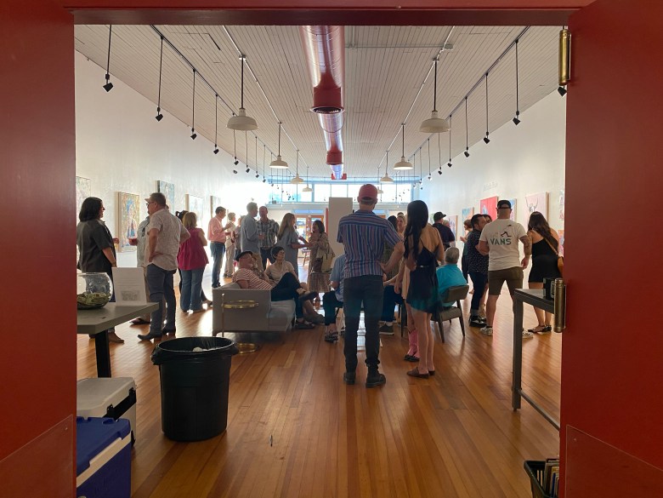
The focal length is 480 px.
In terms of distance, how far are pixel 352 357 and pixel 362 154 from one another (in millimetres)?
13825

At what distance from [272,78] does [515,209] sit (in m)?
5.84

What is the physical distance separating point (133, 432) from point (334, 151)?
36.2 ft

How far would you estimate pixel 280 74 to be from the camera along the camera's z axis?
8.21 metres

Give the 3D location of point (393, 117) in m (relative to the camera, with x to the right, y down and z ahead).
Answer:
(1.48, -3.13, 11.29)

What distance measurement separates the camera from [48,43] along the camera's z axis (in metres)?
1.36

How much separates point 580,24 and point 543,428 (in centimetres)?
251

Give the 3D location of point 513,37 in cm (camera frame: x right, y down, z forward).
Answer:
(250, -289, 652)

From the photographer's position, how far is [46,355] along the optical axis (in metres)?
1.39

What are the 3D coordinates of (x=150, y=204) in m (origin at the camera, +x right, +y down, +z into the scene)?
(-2.06, -0.50, 5.41)

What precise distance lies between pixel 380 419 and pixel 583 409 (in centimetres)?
192

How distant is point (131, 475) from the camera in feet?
7.90

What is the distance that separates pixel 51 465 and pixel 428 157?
16737mm

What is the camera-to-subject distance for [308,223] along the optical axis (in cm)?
2541

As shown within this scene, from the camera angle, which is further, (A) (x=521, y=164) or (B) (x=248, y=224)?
(A) (x=521, y=164)

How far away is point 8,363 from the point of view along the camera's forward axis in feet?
4.06

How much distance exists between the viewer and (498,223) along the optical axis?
5.77 metres

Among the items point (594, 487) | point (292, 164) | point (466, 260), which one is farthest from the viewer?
point (292, 164)

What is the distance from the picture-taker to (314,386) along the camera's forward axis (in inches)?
152

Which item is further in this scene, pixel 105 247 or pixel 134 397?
pixel 105 247

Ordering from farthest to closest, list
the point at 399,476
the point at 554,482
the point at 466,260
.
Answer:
the point at 466,260
the point at 399,476
the point at 554,482

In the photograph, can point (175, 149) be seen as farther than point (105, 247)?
Yes

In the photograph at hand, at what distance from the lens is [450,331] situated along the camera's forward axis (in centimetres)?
620
